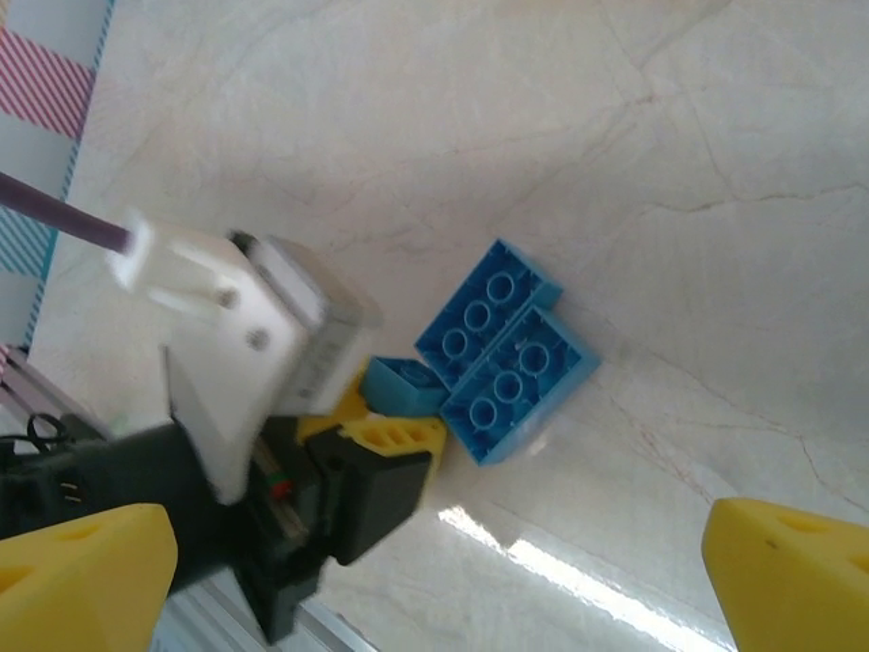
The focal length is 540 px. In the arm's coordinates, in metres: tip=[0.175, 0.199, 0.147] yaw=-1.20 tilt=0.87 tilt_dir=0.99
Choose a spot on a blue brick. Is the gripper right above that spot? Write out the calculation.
Blue brick: pixel (538, 360)
Where the gripper would land: (640, 480)
Error right in the picture ≈ -0.032 m
Error up in the picture ≈ 0.048 m
Picture right, in the arm's axes = (cos(yaw), sin(yaw)) = (cos(-1.20), sin(-1.20)) = (0.362, -0.932)
Picture up, in the arm's axes = (-sin(yaw), cos(yaw)) = (0.932, 0.362)
Move = error right × picture right + error up × picture up = -0.032 × (0.362, -0.932) + 0.048 × (0.932, 0.362) = (0.033, 0.047) m
Target = tip + move = (0.175, 0.199) + (0.033, 0.047) = (0.208, 0.246) m
Length of the move = √(0.033² + 0.047²) = 0.057 m
Lined up (within 0.02 m)? 0.057 ≥ 0.02, so no
